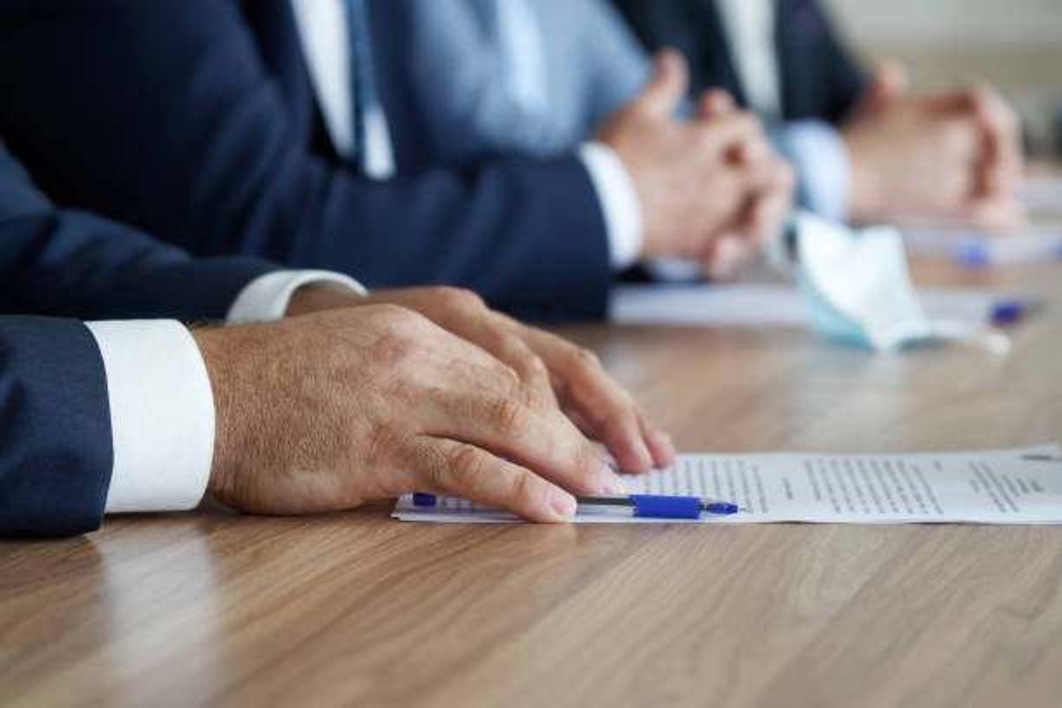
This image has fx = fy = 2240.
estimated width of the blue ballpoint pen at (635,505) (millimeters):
8
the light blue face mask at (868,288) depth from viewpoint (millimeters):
1419
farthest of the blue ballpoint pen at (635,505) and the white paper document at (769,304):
white paper document
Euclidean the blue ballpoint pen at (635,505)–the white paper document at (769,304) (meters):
0.658
